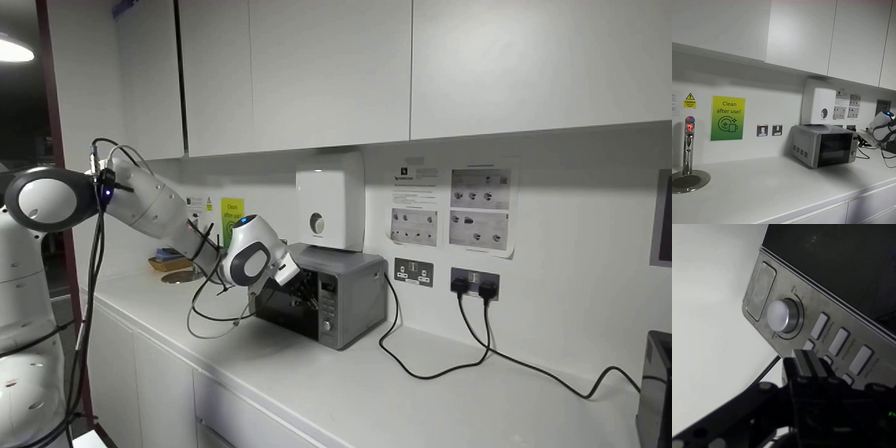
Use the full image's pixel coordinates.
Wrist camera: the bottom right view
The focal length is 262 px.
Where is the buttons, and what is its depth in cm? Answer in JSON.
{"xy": [839, 342], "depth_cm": 20.2}
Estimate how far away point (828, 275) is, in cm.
20.8
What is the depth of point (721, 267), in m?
0.282
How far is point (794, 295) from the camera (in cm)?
23.9
